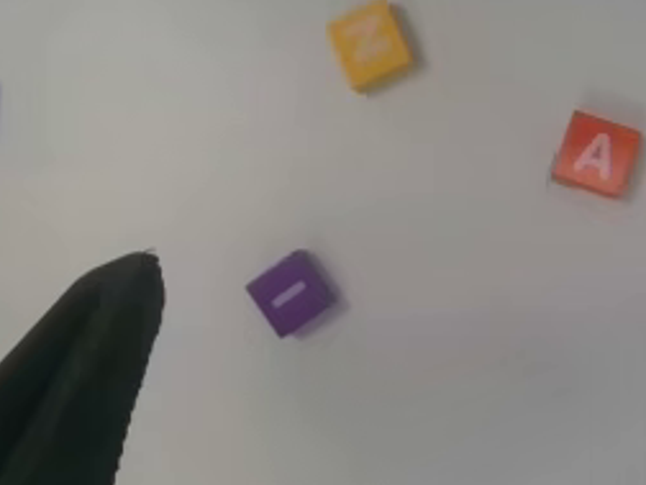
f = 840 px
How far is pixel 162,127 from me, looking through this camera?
Close to 40.8 cm.
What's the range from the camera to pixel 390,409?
Its depth is about 38.8 cm.
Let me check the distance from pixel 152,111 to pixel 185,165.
roughly 3.0 cm
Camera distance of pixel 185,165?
Looks like 40.6 cm.
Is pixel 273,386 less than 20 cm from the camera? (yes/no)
no
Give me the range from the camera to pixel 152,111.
Somewhere near 40.9 cm.
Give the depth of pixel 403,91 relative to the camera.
Roughly 38.1 cm.
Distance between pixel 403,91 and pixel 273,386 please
Best guess: 15.1 cm.
